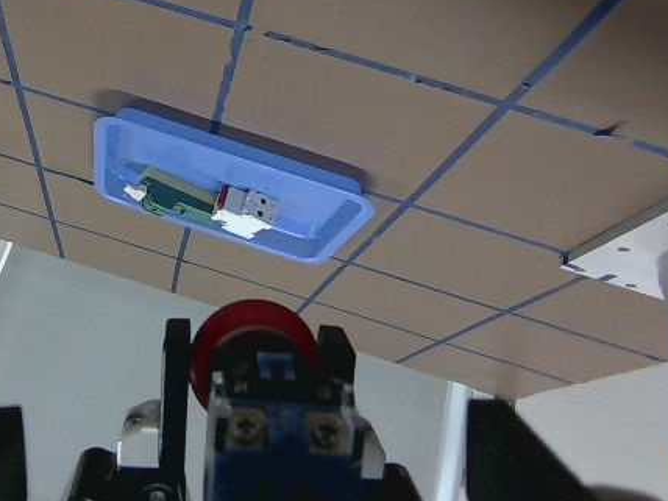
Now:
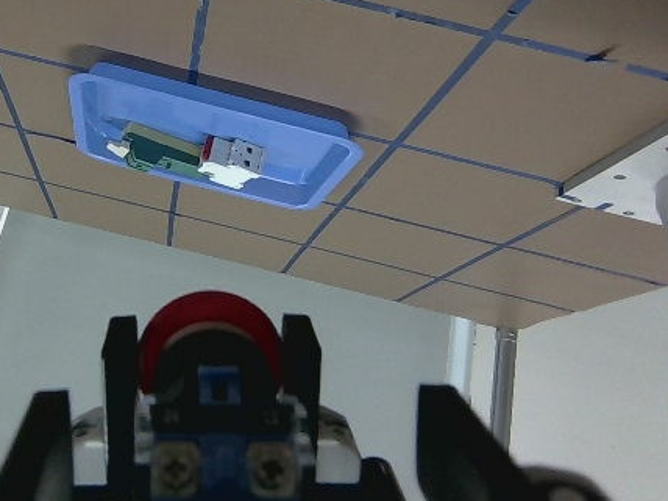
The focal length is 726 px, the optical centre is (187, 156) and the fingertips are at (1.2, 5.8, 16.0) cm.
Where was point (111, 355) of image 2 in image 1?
[171, 349]
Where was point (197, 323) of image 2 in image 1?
[246, 326]
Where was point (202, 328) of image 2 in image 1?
[251, 330]
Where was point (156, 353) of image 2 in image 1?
[209, 350]
